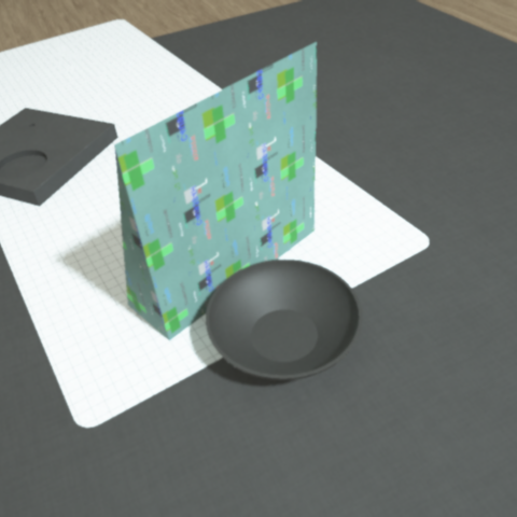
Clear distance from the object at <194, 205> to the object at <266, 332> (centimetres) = 0.6
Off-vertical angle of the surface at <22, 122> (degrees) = 90
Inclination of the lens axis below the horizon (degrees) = 43
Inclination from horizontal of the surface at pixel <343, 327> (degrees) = 39
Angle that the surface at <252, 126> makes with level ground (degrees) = 90
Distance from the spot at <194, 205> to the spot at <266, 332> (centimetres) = 9.8
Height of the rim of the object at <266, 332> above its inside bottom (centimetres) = 2.2
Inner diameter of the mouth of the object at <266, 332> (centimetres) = 9.3
